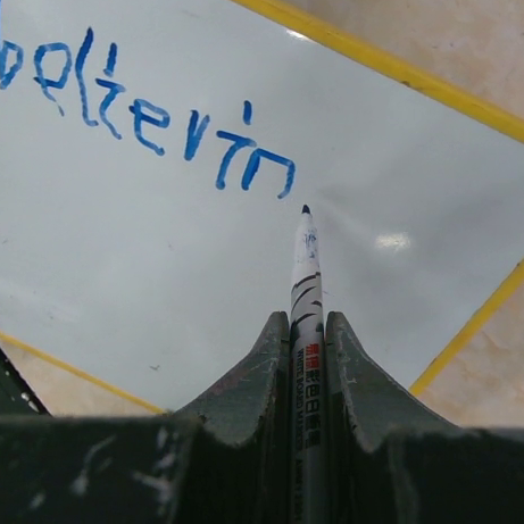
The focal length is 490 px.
the yellow strip at (424, 80) distance from viewpoint:
17.2 centimetres
gap fingertips the board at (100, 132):
13.6 centimetres
the yellow strip at (424, 80) L-R distance from jaws:
3.8 centimetres to the right
